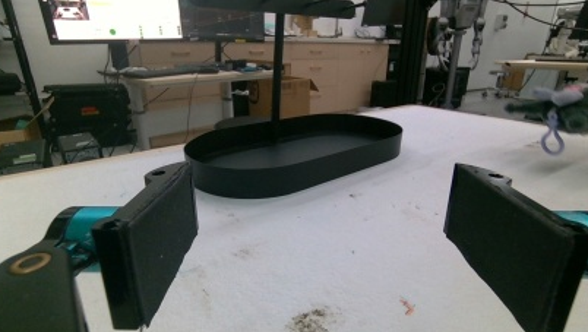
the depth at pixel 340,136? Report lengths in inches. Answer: 20.3 in
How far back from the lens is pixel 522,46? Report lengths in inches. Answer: 127.4 in
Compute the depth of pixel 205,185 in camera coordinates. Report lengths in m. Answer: 0.313 m
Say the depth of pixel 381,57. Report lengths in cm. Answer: 305.6 cm
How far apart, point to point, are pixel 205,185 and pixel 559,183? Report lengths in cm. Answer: 39.5 cm
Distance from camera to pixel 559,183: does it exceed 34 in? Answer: no
